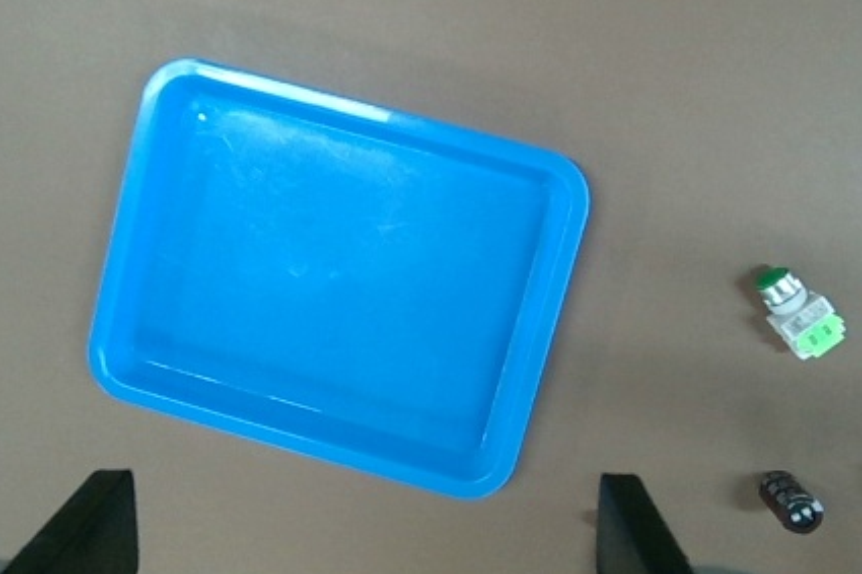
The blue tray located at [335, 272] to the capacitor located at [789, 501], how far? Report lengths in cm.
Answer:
approx 36.7 cm
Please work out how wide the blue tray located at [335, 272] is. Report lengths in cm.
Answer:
Close to 33.2 cm.
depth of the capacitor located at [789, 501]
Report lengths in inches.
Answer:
21.8 in, roughly.
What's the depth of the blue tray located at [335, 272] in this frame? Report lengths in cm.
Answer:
Close to 60.2 cm.
